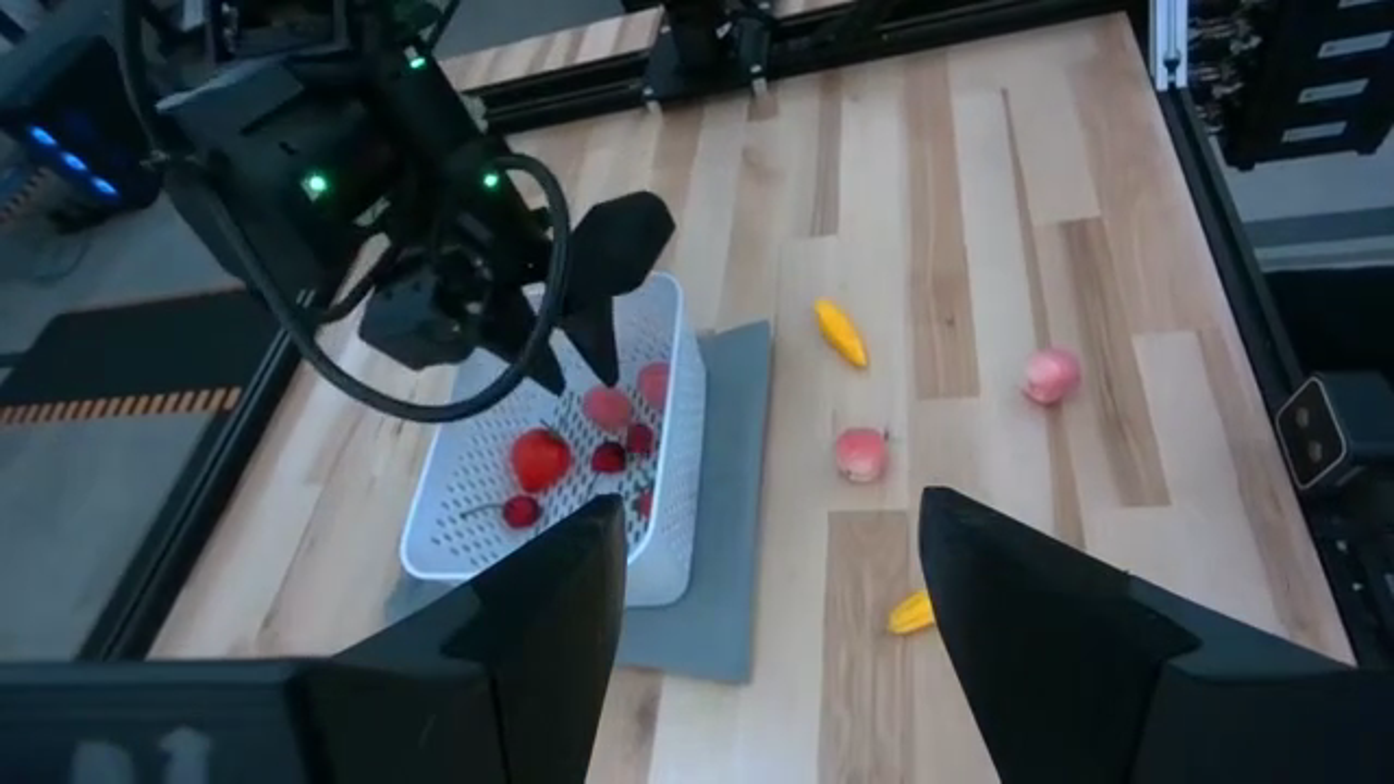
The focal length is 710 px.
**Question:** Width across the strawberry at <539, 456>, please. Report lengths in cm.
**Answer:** 3.8

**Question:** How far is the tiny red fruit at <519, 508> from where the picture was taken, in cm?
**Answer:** 45.2

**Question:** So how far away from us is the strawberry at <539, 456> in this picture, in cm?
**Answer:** 45.8

